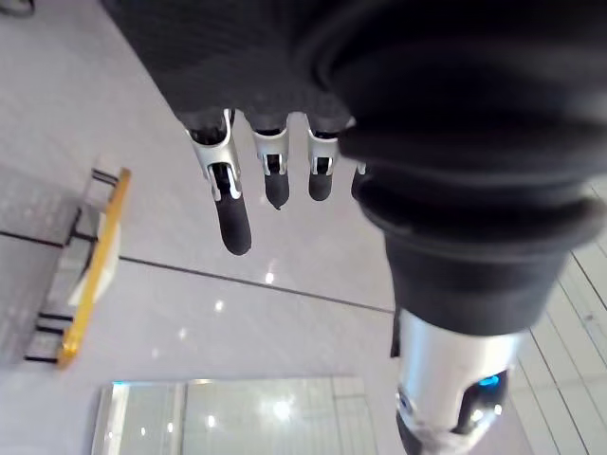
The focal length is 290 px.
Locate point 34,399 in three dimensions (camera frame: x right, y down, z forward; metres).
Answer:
(-0.338, 0.197, 0.347)

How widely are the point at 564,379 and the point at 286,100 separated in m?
1.55

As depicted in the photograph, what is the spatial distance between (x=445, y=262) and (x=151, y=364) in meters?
0.50

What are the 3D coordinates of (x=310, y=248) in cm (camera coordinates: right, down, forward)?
(-0.2, 3.1, 82.0)

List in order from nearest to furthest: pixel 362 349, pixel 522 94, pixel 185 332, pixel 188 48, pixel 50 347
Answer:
pixel 522 94 → pixel 188 48 → pixel 50 347 → pixel 185 332 → pixel 362 349

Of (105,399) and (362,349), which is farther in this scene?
(362,349)

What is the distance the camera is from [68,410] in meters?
0.36

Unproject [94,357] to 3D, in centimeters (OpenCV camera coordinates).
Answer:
(-30.5, 16.8, 40.5)

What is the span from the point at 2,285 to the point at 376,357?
790mm

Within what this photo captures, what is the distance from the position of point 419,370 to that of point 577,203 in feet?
0.31

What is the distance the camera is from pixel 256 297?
2.073 feet

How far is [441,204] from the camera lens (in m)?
0.07

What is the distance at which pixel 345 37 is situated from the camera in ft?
0.19

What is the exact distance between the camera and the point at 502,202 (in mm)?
65

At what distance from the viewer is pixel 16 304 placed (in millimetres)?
371

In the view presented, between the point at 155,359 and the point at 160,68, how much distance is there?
488 millimetres

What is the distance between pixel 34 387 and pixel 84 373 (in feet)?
0.17

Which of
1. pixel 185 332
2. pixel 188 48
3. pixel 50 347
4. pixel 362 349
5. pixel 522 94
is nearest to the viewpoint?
pixel 522 94

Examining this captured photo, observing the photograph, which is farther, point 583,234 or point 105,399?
point 105,399

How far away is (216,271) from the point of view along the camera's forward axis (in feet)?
1.95

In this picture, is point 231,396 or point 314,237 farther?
point 314,237

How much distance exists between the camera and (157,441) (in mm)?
413

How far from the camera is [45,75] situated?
1.703ft
